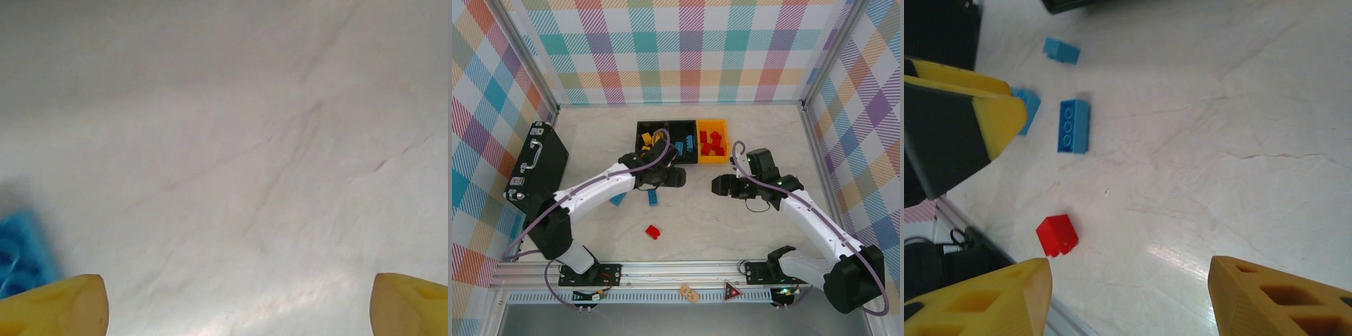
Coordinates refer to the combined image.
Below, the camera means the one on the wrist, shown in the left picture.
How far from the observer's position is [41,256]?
0.604ft

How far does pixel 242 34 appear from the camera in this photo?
222 mm

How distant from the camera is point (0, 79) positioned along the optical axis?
196 millimetres

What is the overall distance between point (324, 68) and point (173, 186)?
4.37 inches

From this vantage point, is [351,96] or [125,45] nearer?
[125,45]

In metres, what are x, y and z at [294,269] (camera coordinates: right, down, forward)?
(0.041, 0.058, 0.237)

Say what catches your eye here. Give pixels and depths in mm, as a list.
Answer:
- blue lego [2, 256]: 182 mm

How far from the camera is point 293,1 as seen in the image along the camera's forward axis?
228 millimetres

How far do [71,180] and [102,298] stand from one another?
12.6 cm

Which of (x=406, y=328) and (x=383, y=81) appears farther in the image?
(x=383, y=81)

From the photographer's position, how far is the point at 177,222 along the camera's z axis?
0.721 feet

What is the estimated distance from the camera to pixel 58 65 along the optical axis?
20.1 cm

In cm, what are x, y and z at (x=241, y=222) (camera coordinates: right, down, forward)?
(1.0, 3.0, 22.8)

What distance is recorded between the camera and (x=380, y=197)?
24.8cm

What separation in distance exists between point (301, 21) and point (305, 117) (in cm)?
5.6

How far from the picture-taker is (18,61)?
0.197 meters

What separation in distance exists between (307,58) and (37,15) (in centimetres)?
14.5

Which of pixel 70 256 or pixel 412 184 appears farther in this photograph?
pixel 412 184
